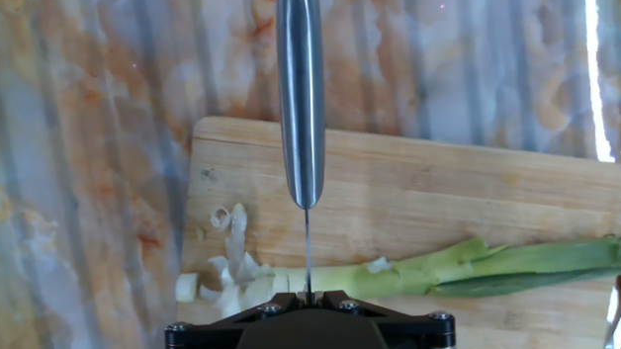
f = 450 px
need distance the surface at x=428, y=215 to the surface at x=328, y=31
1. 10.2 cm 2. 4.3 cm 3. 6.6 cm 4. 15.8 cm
4
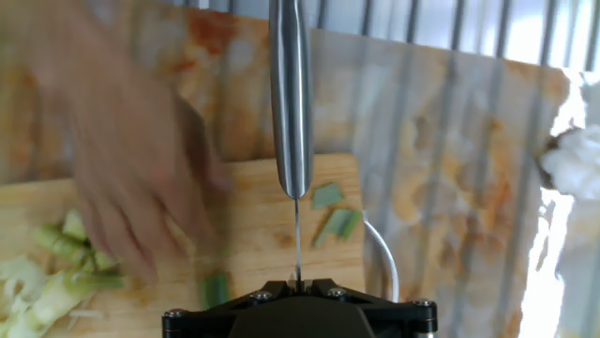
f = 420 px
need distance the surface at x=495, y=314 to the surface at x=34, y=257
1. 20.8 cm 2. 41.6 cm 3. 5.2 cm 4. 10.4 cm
2
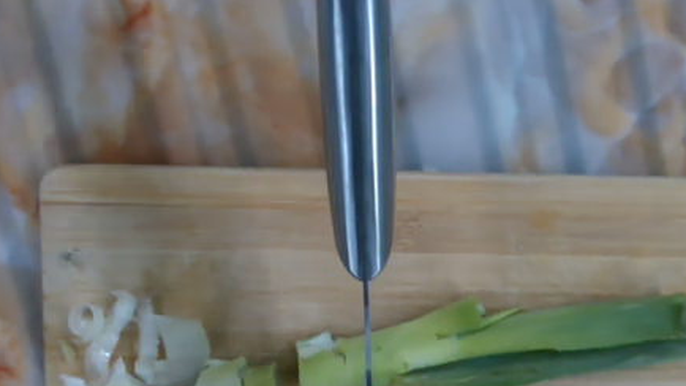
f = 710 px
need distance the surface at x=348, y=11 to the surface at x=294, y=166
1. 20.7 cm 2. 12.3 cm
1
